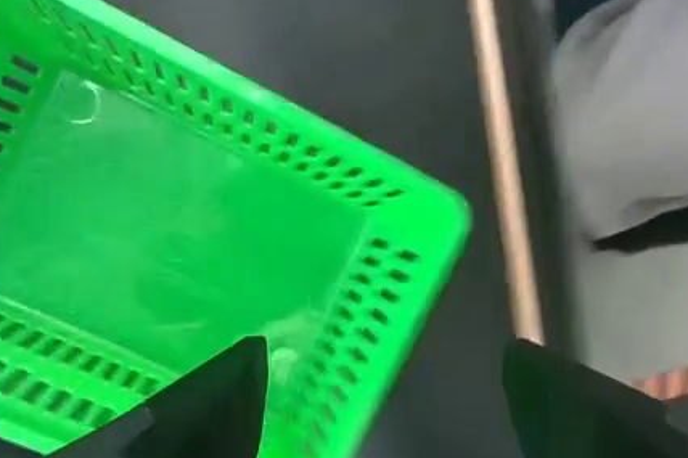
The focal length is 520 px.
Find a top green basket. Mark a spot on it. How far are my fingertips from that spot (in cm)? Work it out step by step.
Where the fingertips would meet: pixel (389, 359), depth ≈ 11.0 cm
Top green basket: pixel (98, 214), depth ≈ 18.8 cm
Forward = object depth - fingertip depth = 18.8 - 11.0 = 7.8 cm
Right of the fingertips ≈ -9.8 cm
Down from the fingertips ≈ -3.9 cm
Straight-line distance = sqrt(forward^2 + right^2 + down^2) = sqrt(7.8^2 + (-9.8)^2 + (-3.9)^2) = 13.1 cm
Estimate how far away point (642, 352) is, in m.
1.081
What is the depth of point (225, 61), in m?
0.189
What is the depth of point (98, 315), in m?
0.192
